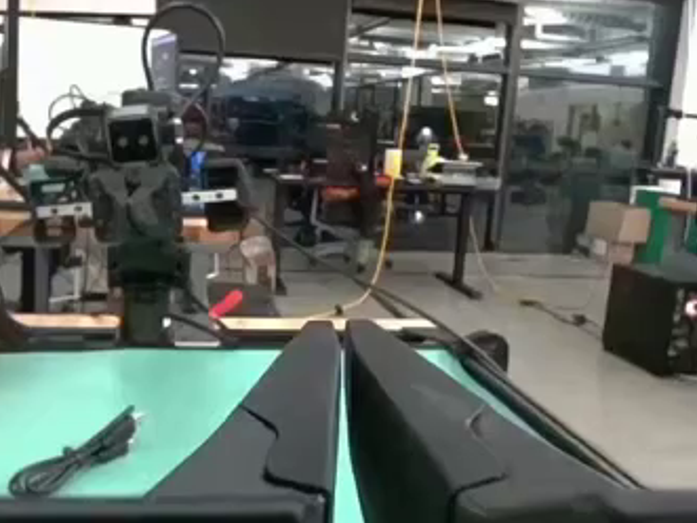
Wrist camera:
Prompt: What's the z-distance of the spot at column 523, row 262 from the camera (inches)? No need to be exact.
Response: 204

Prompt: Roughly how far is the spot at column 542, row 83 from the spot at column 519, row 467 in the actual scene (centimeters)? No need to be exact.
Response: 543

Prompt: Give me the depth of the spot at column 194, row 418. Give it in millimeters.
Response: 600

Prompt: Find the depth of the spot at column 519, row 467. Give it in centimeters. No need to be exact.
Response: 7

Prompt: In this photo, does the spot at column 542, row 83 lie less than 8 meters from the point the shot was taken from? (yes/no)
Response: Yes.

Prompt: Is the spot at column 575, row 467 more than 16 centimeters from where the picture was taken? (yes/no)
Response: No.

